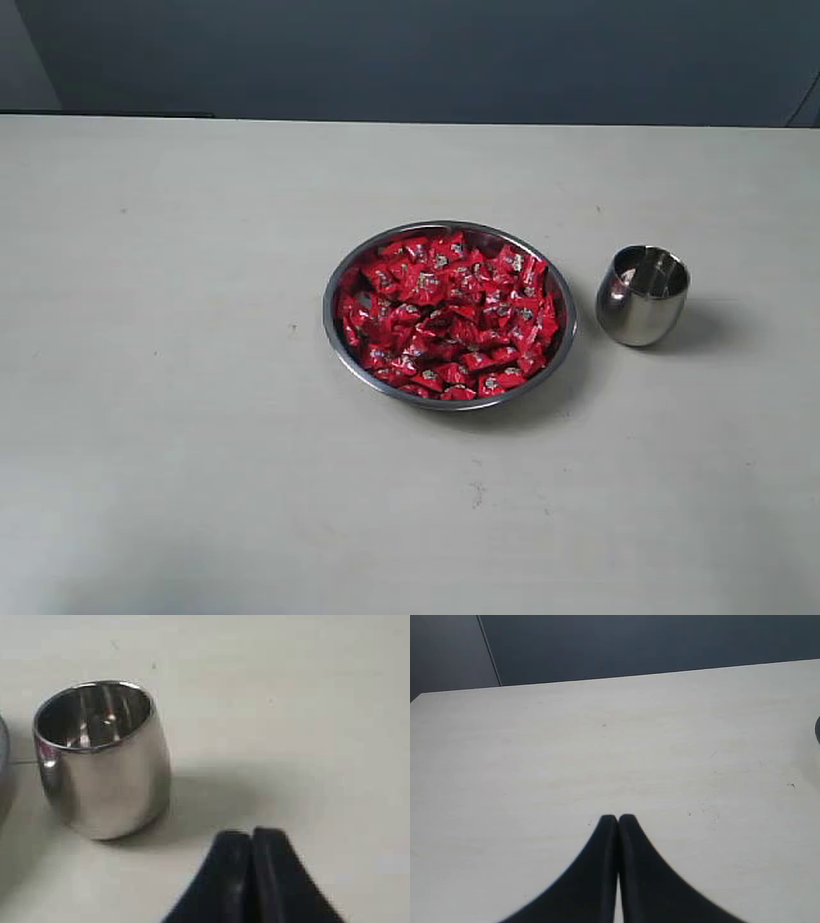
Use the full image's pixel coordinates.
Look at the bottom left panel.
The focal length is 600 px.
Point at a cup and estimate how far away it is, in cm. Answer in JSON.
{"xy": [104, 761], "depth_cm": 31.6}
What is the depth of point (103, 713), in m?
0.37
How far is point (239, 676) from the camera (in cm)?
50.7
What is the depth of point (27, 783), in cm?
40.8
